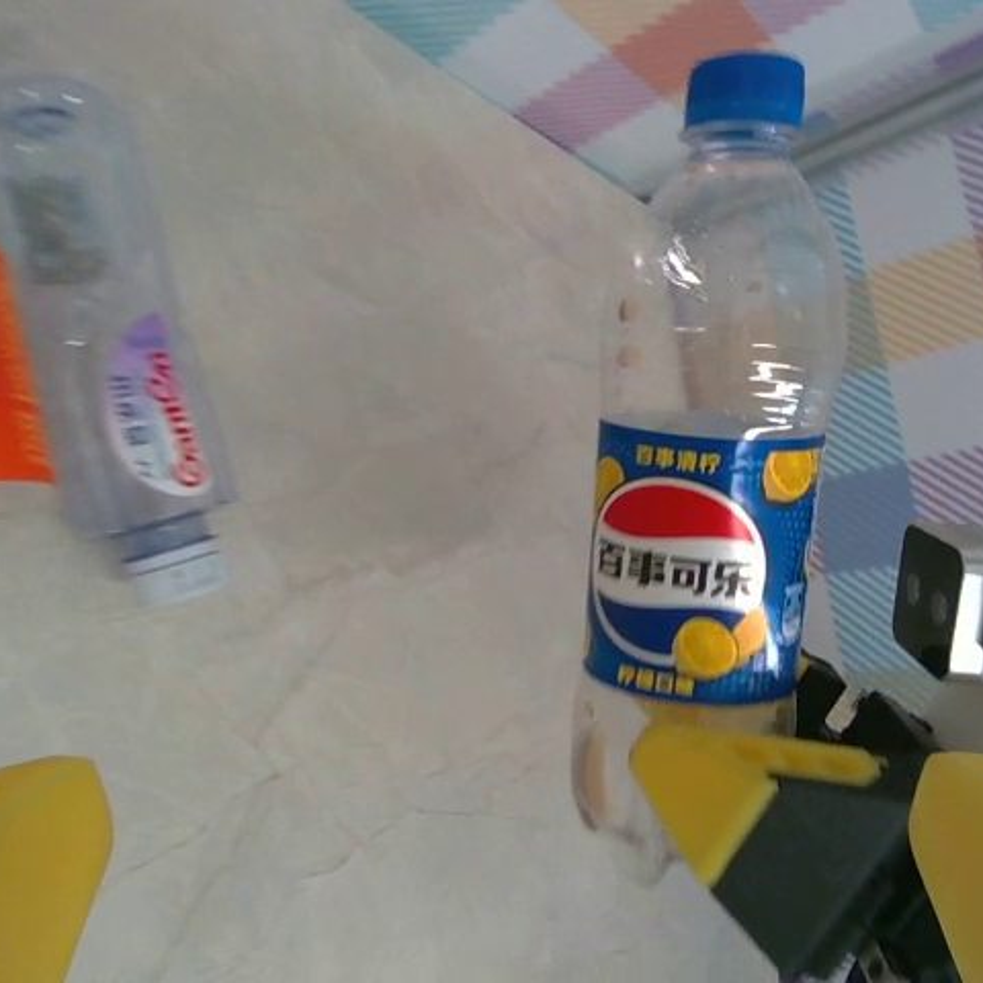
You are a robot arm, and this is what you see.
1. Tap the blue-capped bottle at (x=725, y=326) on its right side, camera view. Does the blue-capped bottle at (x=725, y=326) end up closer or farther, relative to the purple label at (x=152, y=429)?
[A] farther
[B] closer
B
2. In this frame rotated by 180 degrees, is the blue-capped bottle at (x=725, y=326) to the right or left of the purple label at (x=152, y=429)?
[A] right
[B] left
B
